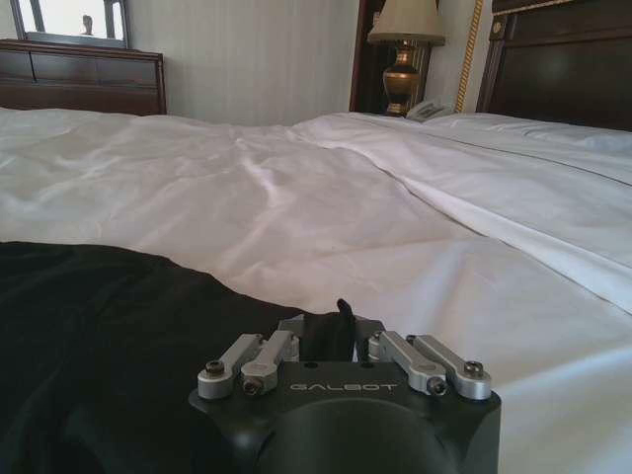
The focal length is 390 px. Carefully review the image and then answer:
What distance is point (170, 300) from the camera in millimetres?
275

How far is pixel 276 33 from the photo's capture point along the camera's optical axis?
2.91m

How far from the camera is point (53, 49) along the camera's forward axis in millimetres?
2208

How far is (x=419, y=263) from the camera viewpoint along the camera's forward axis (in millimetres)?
345

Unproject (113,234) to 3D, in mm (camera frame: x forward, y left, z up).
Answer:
(375, 194, 5)

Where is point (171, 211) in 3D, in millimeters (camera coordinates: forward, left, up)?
(436, 158, 32)

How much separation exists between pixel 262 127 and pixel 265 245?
1.04 m

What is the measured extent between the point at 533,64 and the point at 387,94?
0.79 m

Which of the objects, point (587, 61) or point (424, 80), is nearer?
point (587, 61)

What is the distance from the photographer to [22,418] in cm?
17.5

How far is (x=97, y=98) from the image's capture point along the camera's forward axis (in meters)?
2.35

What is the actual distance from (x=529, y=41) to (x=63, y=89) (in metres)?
2.48

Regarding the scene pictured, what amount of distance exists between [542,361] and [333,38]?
3.26m

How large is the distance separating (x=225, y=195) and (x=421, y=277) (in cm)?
29.1

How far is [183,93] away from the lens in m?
2.89

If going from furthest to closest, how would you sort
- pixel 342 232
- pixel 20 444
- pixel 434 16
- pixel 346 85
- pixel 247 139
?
pixel 346 85, pixel 434 16, pixel 247 139, pixel 342 232, pixel 20 444

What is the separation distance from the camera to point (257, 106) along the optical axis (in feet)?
10.07

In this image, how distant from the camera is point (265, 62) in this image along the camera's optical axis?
296.8cm

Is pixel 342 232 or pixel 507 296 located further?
pixel 342 232

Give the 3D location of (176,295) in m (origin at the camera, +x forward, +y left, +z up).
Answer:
(0.282, 0.099, -0.041)

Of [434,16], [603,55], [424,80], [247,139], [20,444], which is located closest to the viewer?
[20,444]

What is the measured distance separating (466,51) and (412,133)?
1462mm

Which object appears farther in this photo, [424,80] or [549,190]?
[424,80]
